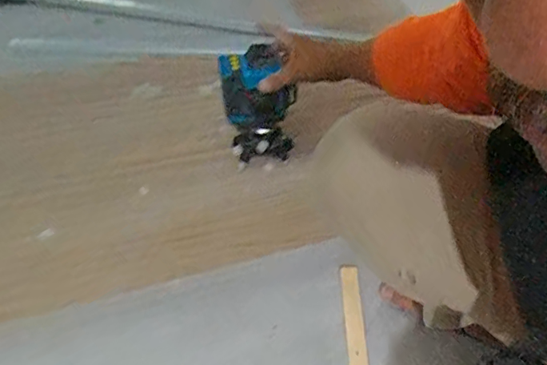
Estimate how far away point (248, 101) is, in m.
0.778
